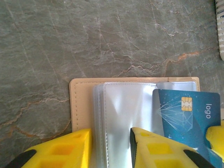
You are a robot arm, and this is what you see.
Question: What direction, left or right, puts the gripper in line with the blue credit card seen at 189,112? Reply in plain English.
Answer: Relative to the gripper, the blue credit card seen at 189,112 is on the right.

Question: How far am I from the beige wallet seen at 82,101, measured at the fingertips? No need to be exact. Reply in plain English.
Answer: Measured from the fingertips, the beige wallet seen at 82,101 is 3 cm away.

